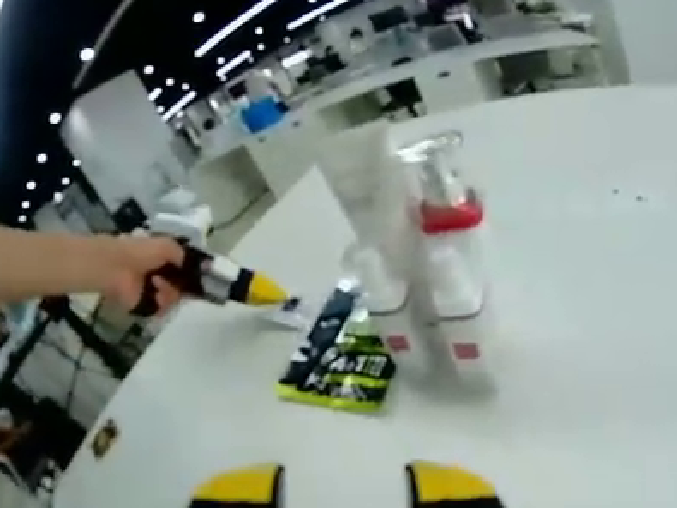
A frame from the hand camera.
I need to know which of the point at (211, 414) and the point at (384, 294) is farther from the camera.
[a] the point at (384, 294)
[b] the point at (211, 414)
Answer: b
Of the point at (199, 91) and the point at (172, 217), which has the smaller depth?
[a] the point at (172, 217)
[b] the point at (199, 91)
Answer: a
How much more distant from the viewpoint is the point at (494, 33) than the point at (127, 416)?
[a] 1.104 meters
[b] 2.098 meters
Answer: b
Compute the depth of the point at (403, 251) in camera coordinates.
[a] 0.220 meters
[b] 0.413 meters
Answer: a
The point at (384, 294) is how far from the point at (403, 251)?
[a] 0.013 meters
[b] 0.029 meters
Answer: b
